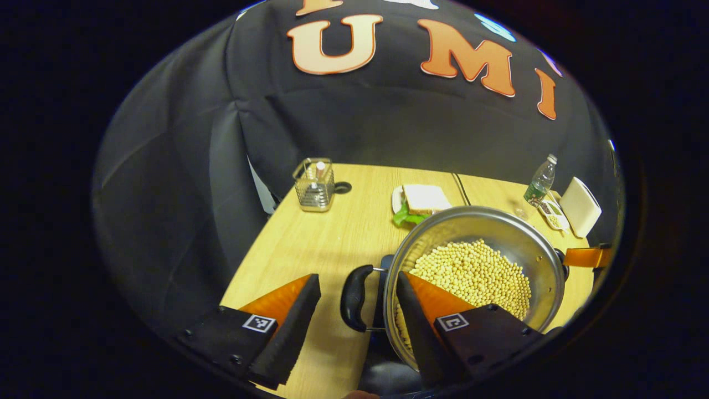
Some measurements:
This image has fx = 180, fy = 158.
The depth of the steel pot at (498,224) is two hundred one millimetres.
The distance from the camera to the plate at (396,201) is three hundred ninety-two millimetres.
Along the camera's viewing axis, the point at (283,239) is three hundred twenty-four millimetres out.
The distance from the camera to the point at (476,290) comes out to one hundred sixty-five millimetres.
